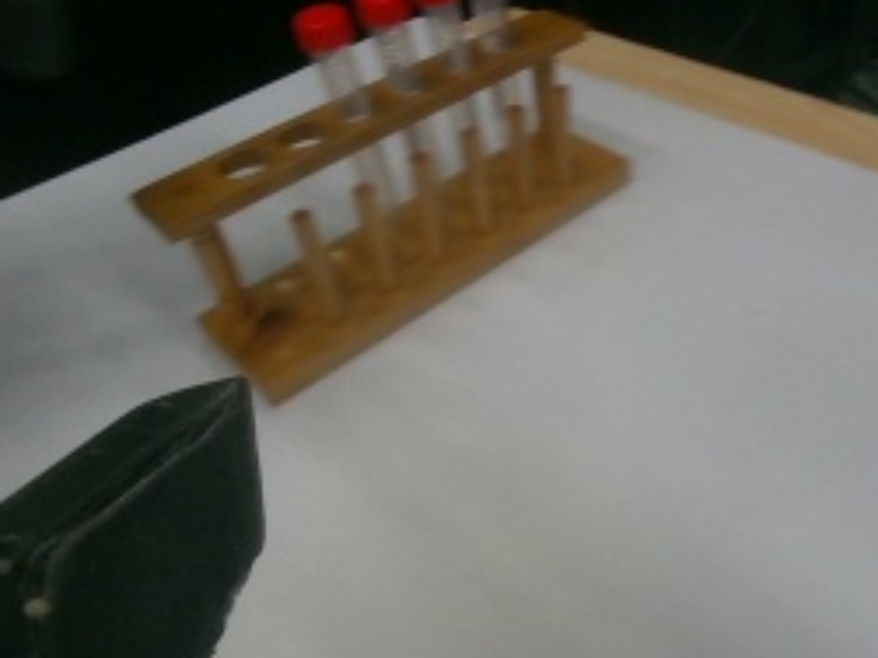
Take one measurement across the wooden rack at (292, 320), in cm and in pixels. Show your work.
Physical size: about 19.0 cm
Edge pixels: (219, 290), (567, 126)
Apparent size = sqrt((567 - 219)^2 + (290 - 126)^2) = 385 px
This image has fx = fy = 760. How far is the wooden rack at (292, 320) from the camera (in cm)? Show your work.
Depth = focal length * physical size / apparent size = 760 * 19.0 / 385 = 37.5 cm
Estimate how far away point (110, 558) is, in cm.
6.1
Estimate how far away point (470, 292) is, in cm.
38.5
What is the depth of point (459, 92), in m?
0.36
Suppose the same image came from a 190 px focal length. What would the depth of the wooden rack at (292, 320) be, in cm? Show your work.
Depth = focal length * physical size / apparent size = 190 * 19.0 / 385 = 9.4 cm
